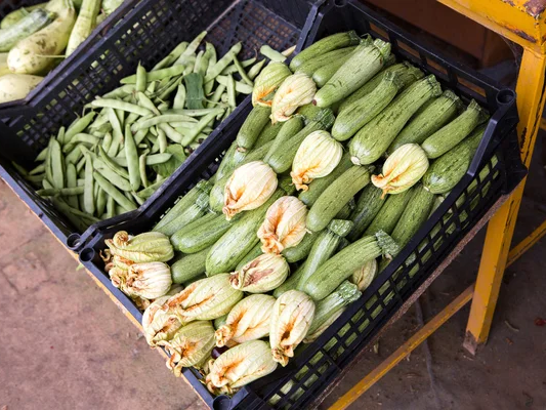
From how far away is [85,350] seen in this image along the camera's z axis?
12.1 feet

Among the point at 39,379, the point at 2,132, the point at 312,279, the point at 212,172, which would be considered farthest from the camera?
the point at 39,379

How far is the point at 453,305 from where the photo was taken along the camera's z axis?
9.26 ft

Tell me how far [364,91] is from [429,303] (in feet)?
5.77

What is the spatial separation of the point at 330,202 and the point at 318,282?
265mm

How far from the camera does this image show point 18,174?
3.15 m

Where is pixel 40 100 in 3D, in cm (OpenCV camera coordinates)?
(-121, -54, 311)

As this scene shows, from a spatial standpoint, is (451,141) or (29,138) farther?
(29,138)

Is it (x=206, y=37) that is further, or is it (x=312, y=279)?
(x=206, y=37)

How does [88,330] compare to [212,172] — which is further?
[88,330]

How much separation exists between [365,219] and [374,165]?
0.63 ft

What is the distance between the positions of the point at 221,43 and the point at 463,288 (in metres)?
1.99

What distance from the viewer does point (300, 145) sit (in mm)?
2020

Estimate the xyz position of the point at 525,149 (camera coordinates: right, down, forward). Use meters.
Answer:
(0.88, -0.19, 2.06)

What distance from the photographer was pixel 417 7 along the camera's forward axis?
400cm

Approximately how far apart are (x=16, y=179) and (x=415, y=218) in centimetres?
186

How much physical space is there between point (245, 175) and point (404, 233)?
1.82 feet

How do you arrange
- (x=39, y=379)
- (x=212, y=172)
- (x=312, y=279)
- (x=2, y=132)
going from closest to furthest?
(x=312, y=279), (x=212, y=172), (x=2, y=132), (x=39, y=379)

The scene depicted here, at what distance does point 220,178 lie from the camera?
2219 mm

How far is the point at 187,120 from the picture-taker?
122 inches

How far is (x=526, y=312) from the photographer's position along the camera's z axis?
3270 millimetres

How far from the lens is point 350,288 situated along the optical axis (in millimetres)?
1813

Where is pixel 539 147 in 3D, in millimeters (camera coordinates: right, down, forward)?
(1737, -377, 3838)
